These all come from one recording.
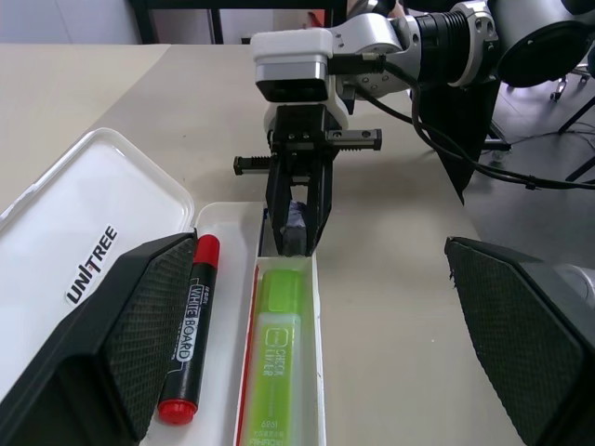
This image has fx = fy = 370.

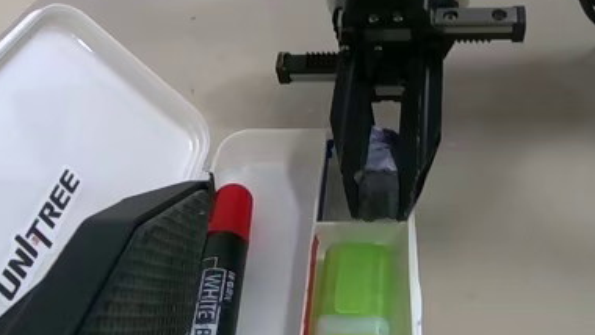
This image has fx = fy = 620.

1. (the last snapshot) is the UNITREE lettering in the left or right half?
Left.
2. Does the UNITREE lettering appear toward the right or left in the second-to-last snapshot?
Left.
